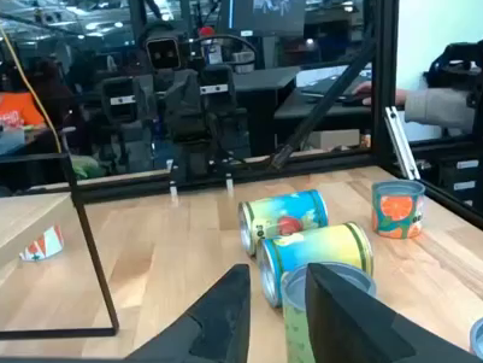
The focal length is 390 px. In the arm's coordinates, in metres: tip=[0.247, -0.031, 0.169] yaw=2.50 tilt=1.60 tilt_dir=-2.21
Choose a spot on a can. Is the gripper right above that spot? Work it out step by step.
Can: at (280, 216)
Spot straight below the gripper: below the picture
Gap right in the picture ≈ 0.027 m
Gap up in the picture ≈ 0.342 m
Picture right, in the arm's axes = (cos(yaw), sin(yaw)) = (cos(2.50), sin(2.50)) = (-0.801, 0.598)
Picture up, in the arm's axes = (-sin(yaw), cos(yaw)) = (-0.598, -0.801)
Move = gap right × picture right + gap up × picture up = 0.027 × (-0.801, 0.598) + 0.342 × (-0.598, -0.801) = (-0.226, -0.258) m
Target = tip + move = (0.247, -0.031) + (-0.226, -0.258) = (0.021, -0.289) m
Distance to move = √((-0.226)² + (-0.258)²) = 0.343 m
Lined up (within 0.02 m)? 0.343 ≥ 0.02, so no
